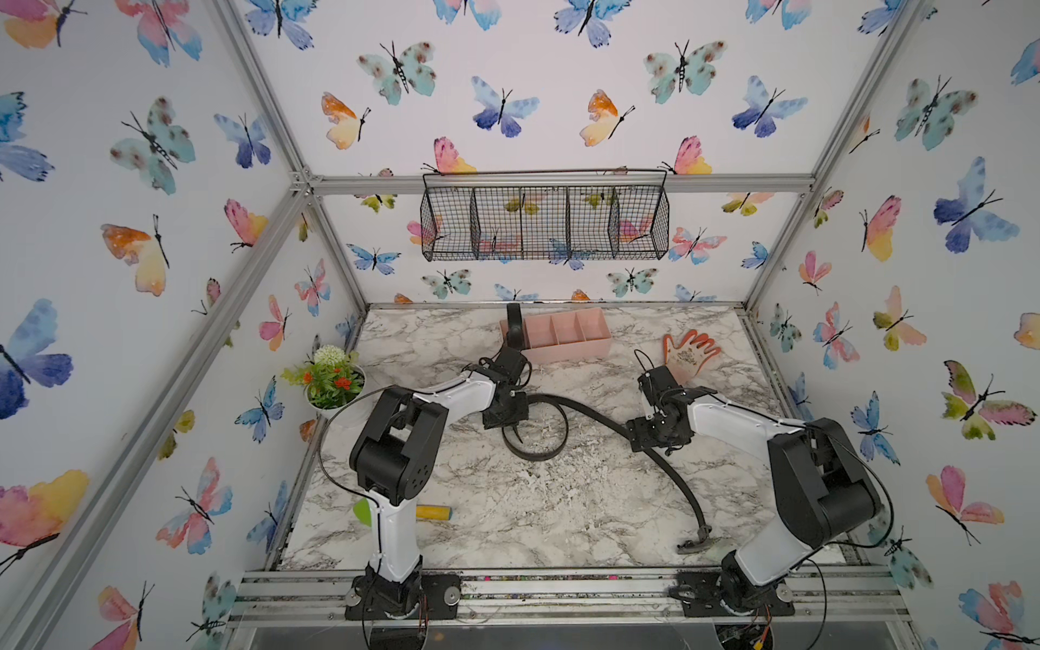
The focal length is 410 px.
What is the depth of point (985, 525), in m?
0.604
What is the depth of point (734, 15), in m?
0.736
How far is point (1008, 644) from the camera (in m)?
0.573
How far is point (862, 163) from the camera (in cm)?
87.5
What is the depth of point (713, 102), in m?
0.843
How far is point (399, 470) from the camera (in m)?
0.512
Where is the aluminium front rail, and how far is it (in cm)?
(845, 596), 76.6 cm
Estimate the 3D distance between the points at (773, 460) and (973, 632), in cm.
49.4
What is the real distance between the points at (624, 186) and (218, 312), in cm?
83.6
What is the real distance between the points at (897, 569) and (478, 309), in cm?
111.2
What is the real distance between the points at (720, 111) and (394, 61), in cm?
66.9
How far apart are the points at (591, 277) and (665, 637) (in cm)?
88.0
